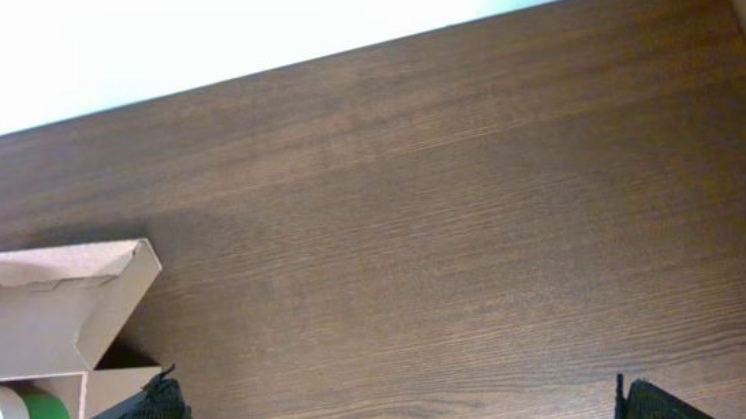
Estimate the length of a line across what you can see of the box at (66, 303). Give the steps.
Actual size ≈ 16.8 cm
Edges: (66, 246), (66, 406)
Apparent size = 406 − 246 = 160 px
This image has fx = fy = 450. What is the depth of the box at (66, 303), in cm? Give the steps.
Depth = focal length × actual size ÷ apparent size = 450 × 16.8 ÷ 160 = 47.2 cm
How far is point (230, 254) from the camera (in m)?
0.484
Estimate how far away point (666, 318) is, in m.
0.431
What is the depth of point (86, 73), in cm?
48.4
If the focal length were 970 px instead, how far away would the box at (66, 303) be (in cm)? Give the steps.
Depth = focal length × actual size ÷ apparent size = 970 × 16.8 ÷ 160 = 101.8 cm
